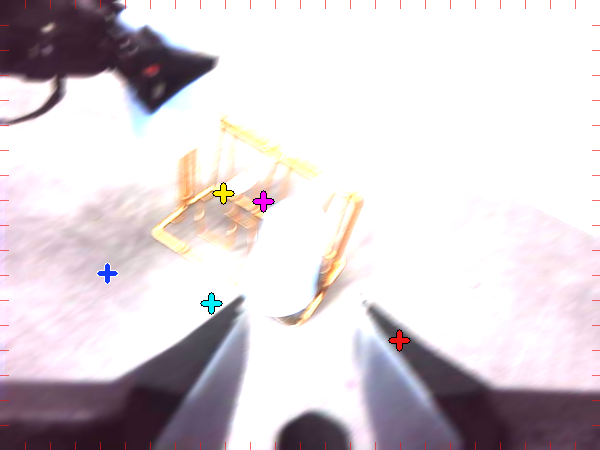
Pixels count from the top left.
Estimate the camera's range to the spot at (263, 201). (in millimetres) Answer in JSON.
{"result_mm": 631}
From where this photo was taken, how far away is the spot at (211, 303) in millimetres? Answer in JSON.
{"result_mm": 493}
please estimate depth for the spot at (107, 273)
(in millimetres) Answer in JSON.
{"result_mm": 487}
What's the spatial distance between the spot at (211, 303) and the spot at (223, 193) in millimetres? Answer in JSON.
{"result_mm": 188}
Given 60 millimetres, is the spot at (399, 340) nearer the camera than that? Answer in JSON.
{"result": false}
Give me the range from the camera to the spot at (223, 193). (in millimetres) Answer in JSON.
{"result_mm": 621}
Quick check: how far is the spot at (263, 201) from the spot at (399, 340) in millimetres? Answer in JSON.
{"result_mm": 542}
